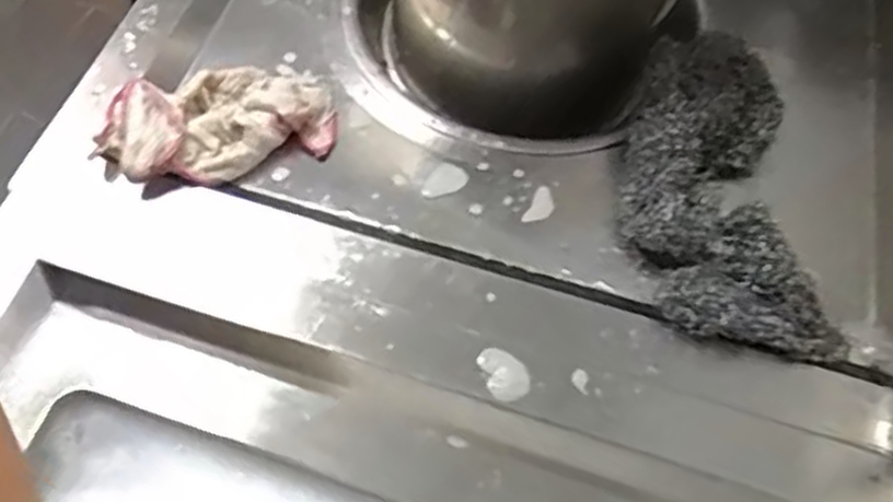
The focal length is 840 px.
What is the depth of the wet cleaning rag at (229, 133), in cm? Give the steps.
Endpoints: (89, 155), (337, 122)
Real size ≈ 17.3 cm
Size in the image = √((337 - 89)² + (155 - 122)²) = 250 px
Distance from the camera = focal length · real size / size in the image = 840 · 17.3 / 250 = 58.1 cm
